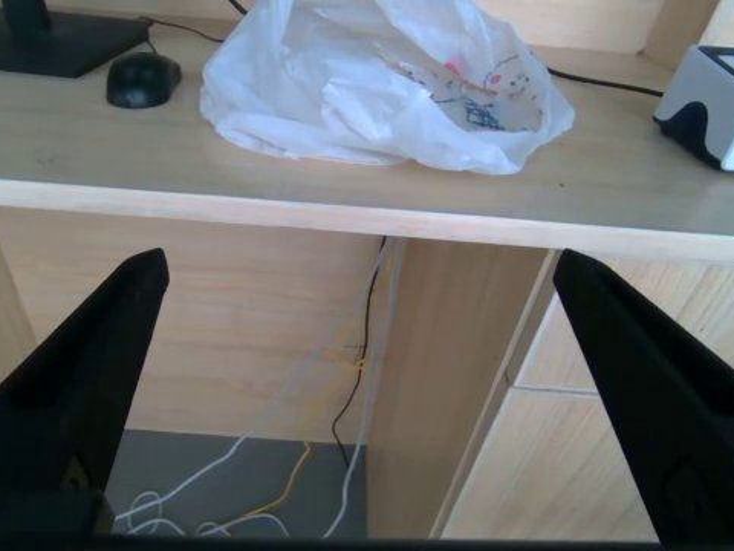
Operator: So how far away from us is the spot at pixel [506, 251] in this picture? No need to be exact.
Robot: around 42 centimeters
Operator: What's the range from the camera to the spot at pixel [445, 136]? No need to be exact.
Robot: around 28 centimeters
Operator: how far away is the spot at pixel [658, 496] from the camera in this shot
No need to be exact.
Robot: around 9 centimeters
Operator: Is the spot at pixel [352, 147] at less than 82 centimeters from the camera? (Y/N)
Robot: Y
